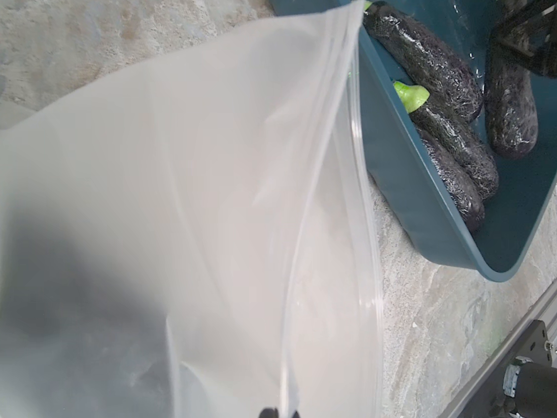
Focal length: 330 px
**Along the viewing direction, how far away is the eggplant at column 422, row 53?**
Approximately 29.6 centimeters

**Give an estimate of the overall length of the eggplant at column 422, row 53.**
Approximately 14.2 centimeters

